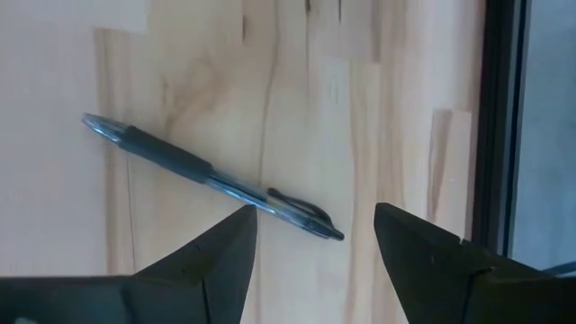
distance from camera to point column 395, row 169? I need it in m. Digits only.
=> 0.194
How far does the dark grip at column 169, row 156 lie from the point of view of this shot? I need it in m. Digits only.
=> 0.133
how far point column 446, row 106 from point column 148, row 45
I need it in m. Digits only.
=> 0.193
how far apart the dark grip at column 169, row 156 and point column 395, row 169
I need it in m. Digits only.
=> 0.139
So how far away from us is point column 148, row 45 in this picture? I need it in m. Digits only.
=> 0.132
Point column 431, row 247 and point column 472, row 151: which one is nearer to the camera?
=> point column 431, row 247
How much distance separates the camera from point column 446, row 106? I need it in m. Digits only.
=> 0.208
